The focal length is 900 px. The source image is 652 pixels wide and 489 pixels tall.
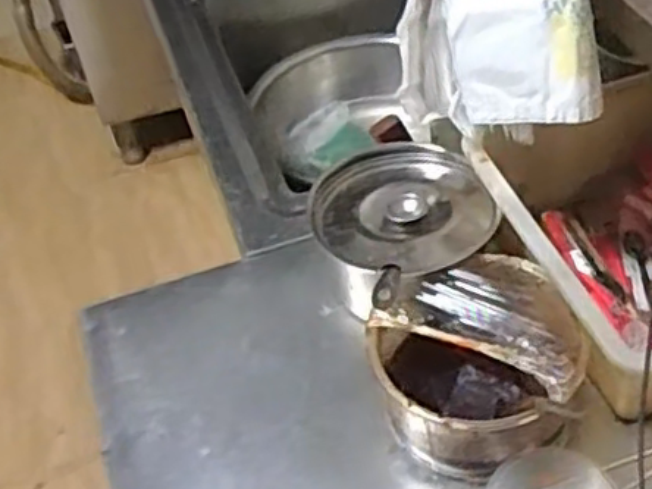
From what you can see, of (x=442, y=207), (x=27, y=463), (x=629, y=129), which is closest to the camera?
(x=442, y=207)

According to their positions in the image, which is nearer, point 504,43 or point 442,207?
point 504,43

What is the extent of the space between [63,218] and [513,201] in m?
1.639

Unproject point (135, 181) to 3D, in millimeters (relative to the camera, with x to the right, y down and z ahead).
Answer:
(-461, -157, 2299)

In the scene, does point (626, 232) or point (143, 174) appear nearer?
point (626, 232)

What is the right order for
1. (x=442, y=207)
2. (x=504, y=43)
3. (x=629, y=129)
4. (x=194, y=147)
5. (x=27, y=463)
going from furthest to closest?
(x=194, y=147), (x=27, y=463), (x=629, y=129), (x=442, y=207), (x=504, y=43)

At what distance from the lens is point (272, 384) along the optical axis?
83.1 centimetres

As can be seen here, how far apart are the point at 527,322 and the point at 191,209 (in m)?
1.594

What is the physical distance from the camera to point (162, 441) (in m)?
0.796

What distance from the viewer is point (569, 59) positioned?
2.209 feet

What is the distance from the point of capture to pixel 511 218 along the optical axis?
78.3 centimetres

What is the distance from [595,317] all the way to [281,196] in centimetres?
43.2

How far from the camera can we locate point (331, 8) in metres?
1.491

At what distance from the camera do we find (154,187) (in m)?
2.263

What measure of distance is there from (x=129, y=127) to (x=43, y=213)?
0.953 ft

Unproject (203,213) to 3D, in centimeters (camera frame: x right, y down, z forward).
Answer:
(-28.9, -7.5, 222.6)

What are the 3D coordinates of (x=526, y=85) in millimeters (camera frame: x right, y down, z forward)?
(160, -127, 698)

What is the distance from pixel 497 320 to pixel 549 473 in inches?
5.23

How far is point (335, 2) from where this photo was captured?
147.7 centimetres

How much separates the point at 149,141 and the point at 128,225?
0.755ft

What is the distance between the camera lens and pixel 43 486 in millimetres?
1678

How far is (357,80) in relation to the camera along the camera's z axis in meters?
1.436

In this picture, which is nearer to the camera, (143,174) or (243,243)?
(243,243)
